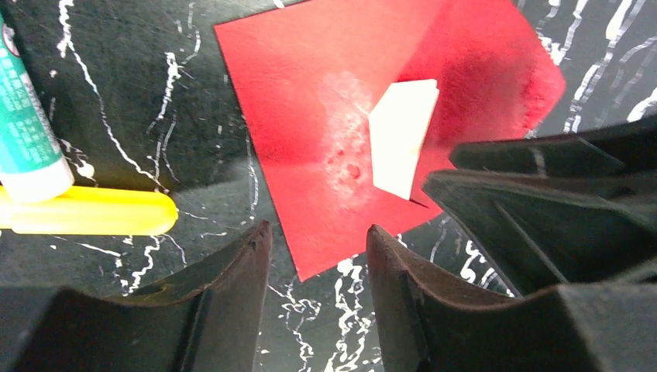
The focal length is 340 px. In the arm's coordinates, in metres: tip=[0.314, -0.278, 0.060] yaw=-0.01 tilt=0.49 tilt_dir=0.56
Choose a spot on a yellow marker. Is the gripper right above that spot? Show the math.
Yellow marker: at (92, 211)
Going straight down, the gripper lands at: (287, 182)
Offset right in the image ≈ -0.085 m
Offset up in the image ≈ 0.017 m (measured parallel to the ground, though from here the point appears below the landing spot)
Image right, in the arm's axes = (cos(yaw), sin(yaw)) = (cos(-0.01), sin(-0.01)) = (1.000, -0.010)
Image up, in the arm's axes = (-sin(yaw), cos(yaw)) = (0.010, 1.000)
Move = offset right × image right + offset up × image up = -0.085 × (1.000, -0.010) + 0.017 × (0.010, 1.000) = (-0.085, 0.018) m
Target = tip + move = (0.314, -0.278) + (-0.085, 0.018) = (0.229, -0.260) m
Distance to move = √((-0.085)² + 0.018²) = 0.087 m
Lined up (within 0.02 m)? 0.087 ≥ 0.02, so no
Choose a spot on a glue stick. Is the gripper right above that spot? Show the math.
Glue stick: at (35, 170)
Going straight down, the gripper lands at: (287, 182)
Offset right in the image ≈ -0.094 m
Offset up in the image ≈ 0.041 m
Image right, in the arm's axes = (cos(yaw), sin(yaw)) = (cos(-0.01), sin(-0.01)) = (1.000, -0.010)
Image up, in the arm's axes = (-sin(yaw), cos(yaw)) = (0.010, 1.000)
Move = offset right × image right + offset up × image up = -0.094 × (1.000, -0.010) + 0.041 × (0.010, 1.000) = (-0.094, 0.042) m
Target = tip + move = (0.314, -0.278) + (-0.094, 0.042) = (0.220, -0.236) m
Distance to move = √((-0.094)² + 0.042²) = 0.103 m
Lined up (within 0.02 m)? 0.103 ≥ 0.02, so no
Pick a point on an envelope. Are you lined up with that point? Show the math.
Envelope: at (318, 54)
Going straight down, the gripper lands at: (287, 182)
Offset right in the image ≈ 0.016 m
Offset up in the image ≈ 0.065 m
Image right, in the arm's axes = (cos(yaw), sin(yaw)) = (cos(-0.01), sin(-0.01)) = (1.000, -0.010)
Image up, in the arm's axes = (-sin(yaw), cos(yaw)) = (0.010, 1.000)
Move = offset right × image right + offset up × image up = 0.016 × (1.000, -0.010) + 0.065 × (0.010, 1.000) = (0.017, 0.065) m
Target = tip + move = (0.314, -0.278) + (0.017, 0.065) = (0.331, -0.213) m
Distance to move = √(0.017² + 0.065²) = 0.067 m
Lined up (within 0.02 m)? 0.067 ≥ 0.02, so no
